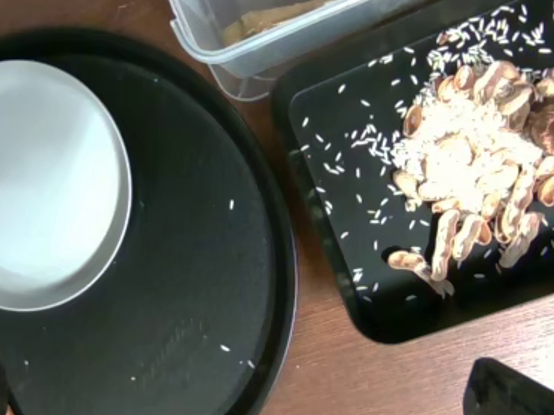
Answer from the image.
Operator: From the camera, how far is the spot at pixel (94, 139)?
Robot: roughly 35.3 centimeters
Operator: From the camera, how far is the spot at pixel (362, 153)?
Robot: roughly 34.1 centimeters
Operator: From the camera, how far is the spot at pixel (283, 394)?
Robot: roughly 35.8 centimeters
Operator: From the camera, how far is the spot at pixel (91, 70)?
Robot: roughly 35.5 centimeters
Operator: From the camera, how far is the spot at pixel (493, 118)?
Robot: roughly 32.8 centimeters
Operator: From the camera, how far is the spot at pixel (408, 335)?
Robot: roughly 31.2 centimeters
